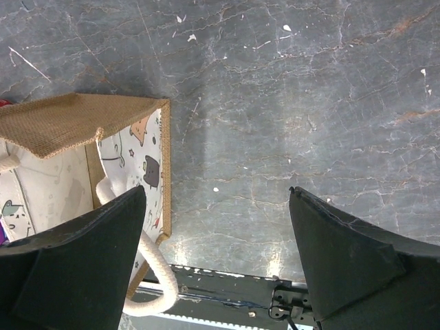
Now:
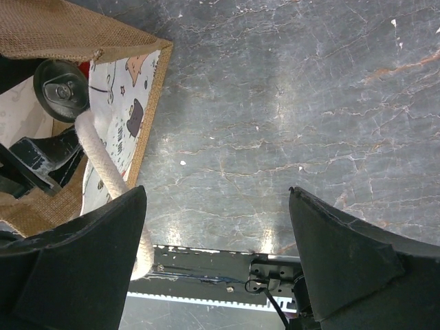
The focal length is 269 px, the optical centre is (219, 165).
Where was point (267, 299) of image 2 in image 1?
[289, 326]
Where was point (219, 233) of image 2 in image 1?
[245, 258]
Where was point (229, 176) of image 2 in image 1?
[259, 204]
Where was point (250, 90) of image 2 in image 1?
[285, 126]
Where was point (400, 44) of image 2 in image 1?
[429, 91]
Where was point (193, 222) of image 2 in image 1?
[221, 246]
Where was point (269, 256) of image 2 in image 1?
[293, 283]
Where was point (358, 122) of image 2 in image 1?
[386, 159]
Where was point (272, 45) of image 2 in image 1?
[308, 87]
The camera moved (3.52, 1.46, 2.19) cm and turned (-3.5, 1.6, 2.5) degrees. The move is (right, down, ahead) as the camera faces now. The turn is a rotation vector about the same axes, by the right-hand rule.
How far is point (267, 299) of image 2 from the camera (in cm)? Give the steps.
Match in image 1: (289, 326)
Lens distortion: small
With the camera's turn undone = (289, 326) rotated by (3.5, -1.6, -2.5) degrees = (285, 301)
Shift in x = 285 − 267 = 18 px
Pixels from centre = 285 − 219 = 66 px
Depth = (focal length × move right − pixels from centre × move ahead) ÷ shift = (269 × 3.52 − 66 × 2.19) ÷ 18 = (946.88 − 144.54) ÷ 18 = 802.34 ÷ 18 = 44.6 cm
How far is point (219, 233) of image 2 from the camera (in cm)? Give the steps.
Match in image 1: (245, 258)
Lens distortion: small
With the camera's turn undone = (245, 258) rotated by (3.5, -1.6, -2.5) degrees = (241, 239)
Shift in x = 241 − 219 = 22 px
Pixels from centre = 241 − 219 = 22 px
Depth = (focal length × move right − pixels from centre × move ahead) ÷ shift = (269 × 3.52 − 22 × 2.19) ÷ 22 = (946.88 − 48.18) ÷ 22 = 898.7 ÷ 22 = 40.9 cm
